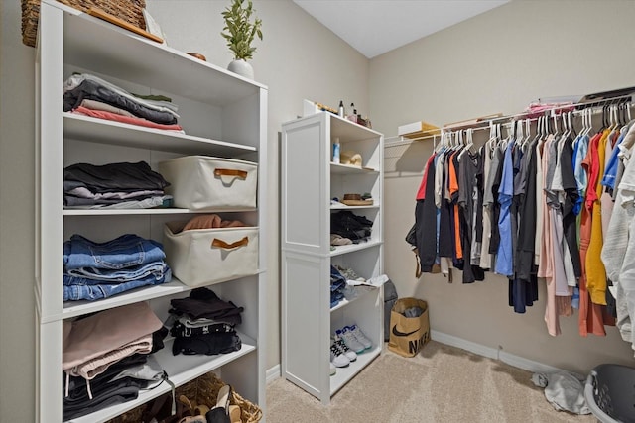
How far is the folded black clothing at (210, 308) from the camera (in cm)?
142.6
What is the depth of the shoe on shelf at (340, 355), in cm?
210.7
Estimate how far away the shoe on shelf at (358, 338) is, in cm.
233.7
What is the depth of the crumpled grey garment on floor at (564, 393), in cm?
179.0
